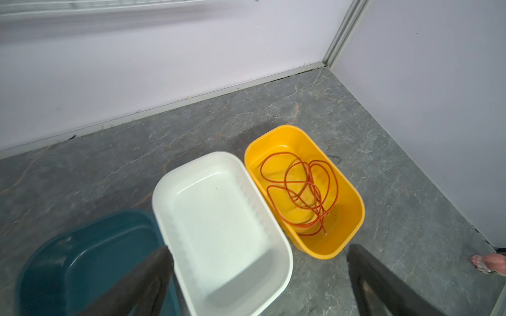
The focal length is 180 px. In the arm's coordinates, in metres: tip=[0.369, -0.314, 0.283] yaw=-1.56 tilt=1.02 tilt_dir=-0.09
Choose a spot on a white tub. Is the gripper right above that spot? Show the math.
White tub: pixel (224, 237)
Going straight down, the gripper lands at: (231, 267)
Gap right in the picture ≈ -0.016 m
Gap up in the picture ≈ 0.046 m
Picture right, in the arm's axes = (cos(yaw), sin(yaw)) = (cos(-1.56), sin(-1.56)) = (0.011, -1.000)
Picture up, in the arm's axes = (-sin(yaw), cos(yaw)) = (1.000, 0.011)
Move = gap right * picture right + gap up * picture up = -0.016 * (0.011, -1.000) + 0.046 * (1.000, 0.011) = (0.046, 0.017) m
New position = tip + move = (0.369, -0.314) + (0.046, 0.017) = (0.415, -0.297) m
Distance to move = sqrt(0.046^2 + 0.017^2) = 0.049 m
Lined up (within 0.02 m)? 0.049 >= 0.02, so no
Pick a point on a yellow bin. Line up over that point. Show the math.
Yellow bin: pixel (287, 138)
Going straight down, the gripper lands at: (231, 267)
Gap right in the picture ≈ 0.118 m
Gap up in the picture ≈ 0.252 m
Picture right, in the arm's axes = (cos(yaw), sin(yaw)) = (cos(-1.56), sin(-1.56)) = (0.011, -1.000)
Picture up, in the arm's axes = (-sin(yaw), cos(yaw)) = (1.000, 0.011)
Move = gap right * picture right + gap up * picture up = 0.118 * (0.011, -1.000) + 0.252 * (1.000, 0.011) = (0.253, -0.115) m
New position = tip + move = (0.369, -0.314) + (0.253, -0.115) = (0.622, -0.429) m
Distance to move = sqrt(0.253^2 + (-0.115)^2) = 0.278 m
Already lined up (within 0.02 m)? 0.278 >= 0.02, so no
